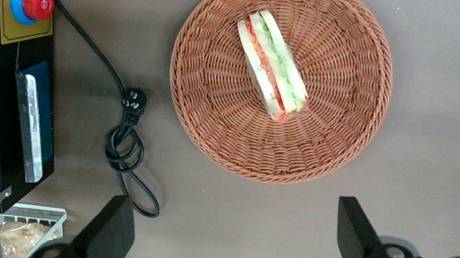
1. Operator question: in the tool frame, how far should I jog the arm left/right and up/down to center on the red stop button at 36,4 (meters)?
0.267 m left, 0.112 m up.
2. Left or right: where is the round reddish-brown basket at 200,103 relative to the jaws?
Left.
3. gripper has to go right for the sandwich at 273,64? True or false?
True.
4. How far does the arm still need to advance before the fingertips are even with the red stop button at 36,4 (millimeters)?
288 mm.
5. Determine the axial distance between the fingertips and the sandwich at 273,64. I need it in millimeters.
265 mm.
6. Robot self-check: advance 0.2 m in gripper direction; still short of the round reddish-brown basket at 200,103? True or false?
True.
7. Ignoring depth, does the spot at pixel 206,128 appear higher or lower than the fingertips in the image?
Higher.
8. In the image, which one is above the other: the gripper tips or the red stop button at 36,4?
The red stop button at 36,4.
